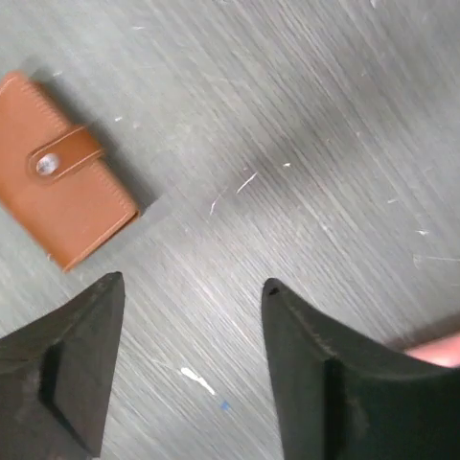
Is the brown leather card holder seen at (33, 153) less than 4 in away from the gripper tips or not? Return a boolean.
false
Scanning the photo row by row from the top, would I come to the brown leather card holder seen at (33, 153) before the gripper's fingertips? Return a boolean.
true
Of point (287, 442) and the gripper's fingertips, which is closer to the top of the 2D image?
the gripper's fingertips
